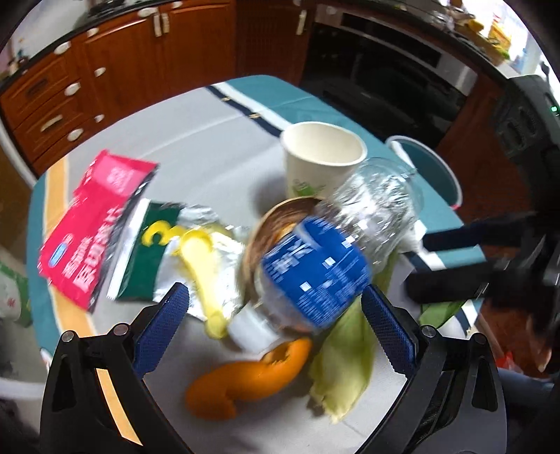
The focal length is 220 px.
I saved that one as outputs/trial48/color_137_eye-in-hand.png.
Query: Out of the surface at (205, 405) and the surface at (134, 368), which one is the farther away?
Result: The surface at (205, 405).
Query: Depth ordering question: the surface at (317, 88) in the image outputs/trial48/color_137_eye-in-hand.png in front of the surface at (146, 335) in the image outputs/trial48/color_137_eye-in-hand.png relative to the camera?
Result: Nope.
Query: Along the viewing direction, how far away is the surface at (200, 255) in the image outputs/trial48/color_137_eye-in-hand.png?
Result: 17.7cm.
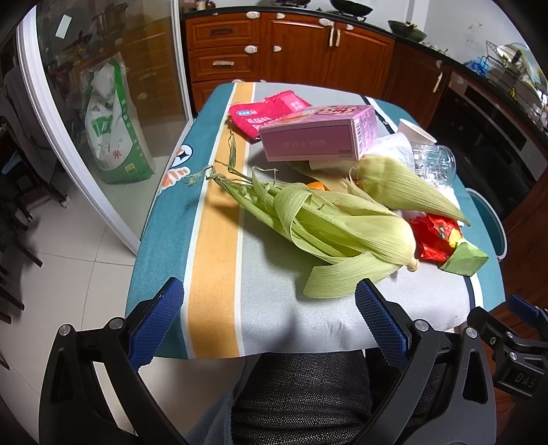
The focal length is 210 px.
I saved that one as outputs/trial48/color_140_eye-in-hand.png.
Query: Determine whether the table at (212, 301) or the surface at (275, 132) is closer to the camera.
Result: The table at (212, 301).
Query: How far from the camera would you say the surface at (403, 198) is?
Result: 19.0cm.
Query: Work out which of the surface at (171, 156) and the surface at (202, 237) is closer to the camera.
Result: The surface at (202, 237).
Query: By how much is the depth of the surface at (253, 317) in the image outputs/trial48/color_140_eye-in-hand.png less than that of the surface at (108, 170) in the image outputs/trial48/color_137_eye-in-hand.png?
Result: 4.1cm.
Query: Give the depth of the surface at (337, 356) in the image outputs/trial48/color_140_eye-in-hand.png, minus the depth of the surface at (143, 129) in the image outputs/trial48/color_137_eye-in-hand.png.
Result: -8.3cm.
